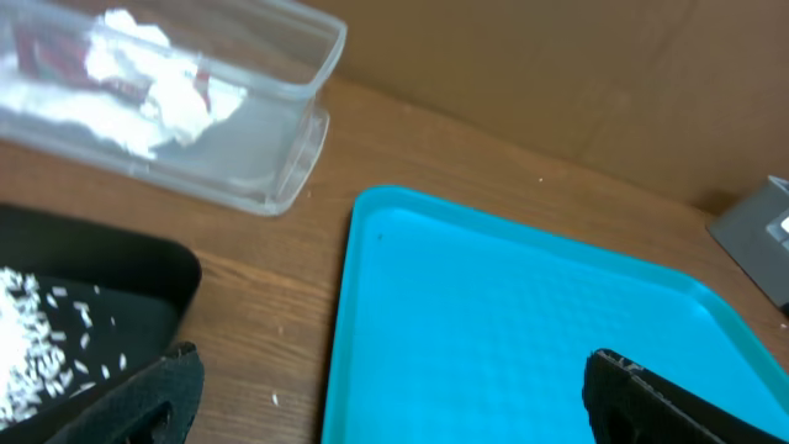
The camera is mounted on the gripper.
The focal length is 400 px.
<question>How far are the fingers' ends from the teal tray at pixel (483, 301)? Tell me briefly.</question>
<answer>About 9.1 inches.</answer>
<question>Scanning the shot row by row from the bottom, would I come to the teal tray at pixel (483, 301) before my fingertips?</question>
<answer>No.</answer>
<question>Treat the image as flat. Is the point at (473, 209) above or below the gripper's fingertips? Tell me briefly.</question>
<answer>In the image, the point at (473, 209) is above the gripper's fingertips.</answer>
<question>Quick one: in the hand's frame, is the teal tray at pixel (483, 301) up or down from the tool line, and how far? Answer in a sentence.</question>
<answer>You'd move 4.8 inches down.</answer>
